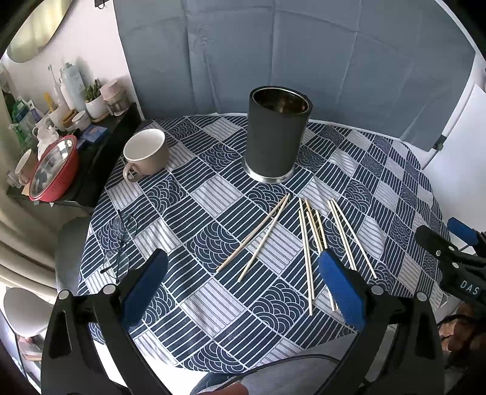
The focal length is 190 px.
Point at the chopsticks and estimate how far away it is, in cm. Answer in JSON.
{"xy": [307, 243], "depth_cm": 31.5}
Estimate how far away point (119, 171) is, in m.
0.395
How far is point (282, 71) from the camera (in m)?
0.390
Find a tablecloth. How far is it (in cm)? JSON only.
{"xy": [213, 304], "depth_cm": 25.9}
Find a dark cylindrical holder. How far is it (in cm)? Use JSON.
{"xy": [278, 137], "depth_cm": 29.7}
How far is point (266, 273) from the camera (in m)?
0.290
